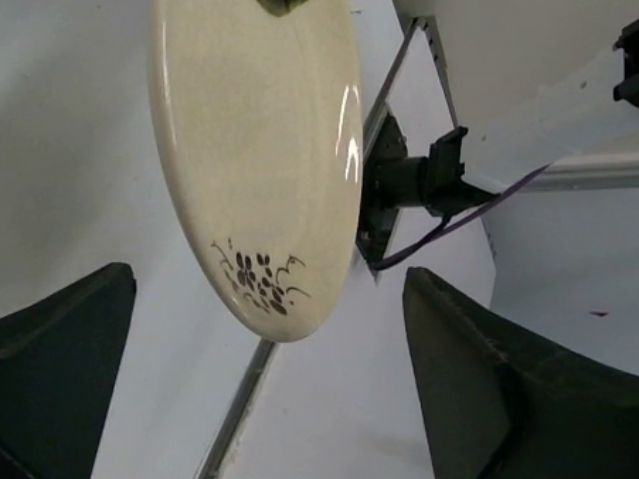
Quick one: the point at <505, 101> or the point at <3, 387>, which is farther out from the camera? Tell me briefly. The point at <505, 101> sits farther back.
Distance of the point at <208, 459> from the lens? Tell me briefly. Roughly 44.5cm.
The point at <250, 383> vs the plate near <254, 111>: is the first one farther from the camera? yes
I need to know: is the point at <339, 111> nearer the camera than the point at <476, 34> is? yes
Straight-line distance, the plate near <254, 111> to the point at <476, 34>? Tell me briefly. 77.5cm or so.
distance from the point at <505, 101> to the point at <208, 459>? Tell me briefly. Looks like 74.1cm.
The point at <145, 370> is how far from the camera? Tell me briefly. Around 38.7cm.
